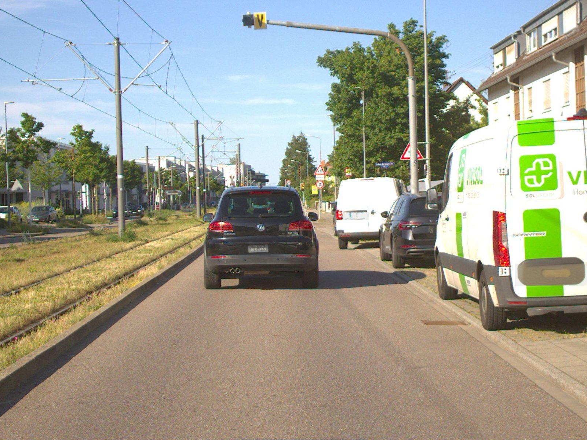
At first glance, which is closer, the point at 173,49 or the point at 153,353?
the point at 153,353

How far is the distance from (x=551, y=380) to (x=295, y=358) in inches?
98.6

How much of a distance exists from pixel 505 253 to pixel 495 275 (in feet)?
1.61

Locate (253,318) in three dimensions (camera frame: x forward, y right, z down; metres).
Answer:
(15.57, -0.50, 1.21)

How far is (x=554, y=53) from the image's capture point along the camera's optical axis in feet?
170

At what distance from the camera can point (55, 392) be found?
9.73 metres

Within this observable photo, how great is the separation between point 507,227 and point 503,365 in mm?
2123

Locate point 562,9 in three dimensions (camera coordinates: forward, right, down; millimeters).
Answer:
(52529, 11243, -8749)

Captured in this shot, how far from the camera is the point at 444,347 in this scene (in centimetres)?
1265

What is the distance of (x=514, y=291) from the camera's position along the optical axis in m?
12.9

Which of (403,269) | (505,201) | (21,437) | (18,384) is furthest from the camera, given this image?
(403,269)

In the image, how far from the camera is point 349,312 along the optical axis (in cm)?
1633

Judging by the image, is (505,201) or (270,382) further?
(505,201)

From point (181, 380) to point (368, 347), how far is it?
2.83 m

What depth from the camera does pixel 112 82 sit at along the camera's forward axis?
146ft

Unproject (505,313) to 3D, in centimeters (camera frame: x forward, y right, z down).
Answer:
(1336, 225, 99)

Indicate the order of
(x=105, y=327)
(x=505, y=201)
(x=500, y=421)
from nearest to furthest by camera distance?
(x=500, y=421) → (x=505, y=201) → (x=105, y=327)

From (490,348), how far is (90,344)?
4.04 m

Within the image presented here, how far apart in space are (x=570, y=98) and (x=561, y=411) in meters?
43.7

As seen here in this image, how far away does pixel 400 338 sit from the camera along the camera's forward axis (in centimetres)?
1340

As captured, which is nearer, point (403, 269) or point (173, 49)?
point (403, 269)

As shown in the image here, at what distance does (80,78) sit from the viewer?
147ft

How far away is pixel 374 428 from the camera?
27.6 ft
